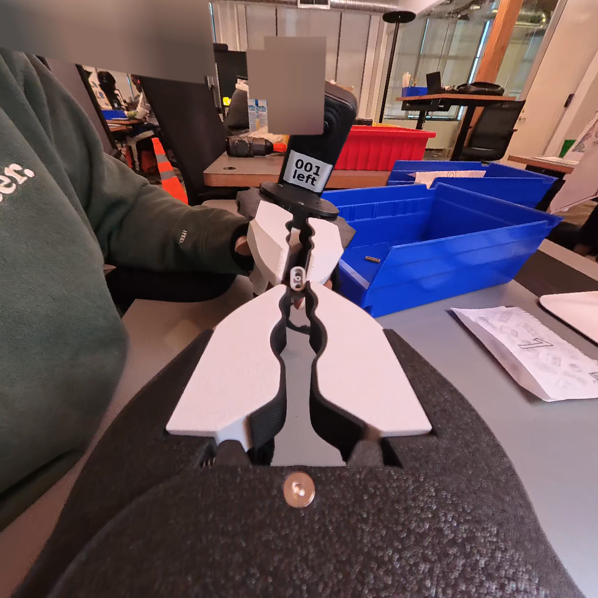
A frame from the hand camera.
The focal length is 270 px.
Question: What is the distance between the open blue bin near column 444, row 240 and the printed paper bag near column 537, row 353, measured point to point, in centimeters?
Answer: 15.3 cm

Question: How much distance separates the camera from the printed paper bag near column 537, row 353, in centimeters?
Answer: 27.6 cm

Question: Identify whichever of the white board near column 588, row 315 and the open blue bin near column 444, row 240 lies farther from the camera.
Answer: the white board

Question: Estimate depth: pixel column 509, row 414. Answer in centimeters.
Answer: 22.6 cm

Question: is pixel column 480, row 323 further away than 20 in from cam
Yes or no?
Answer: no

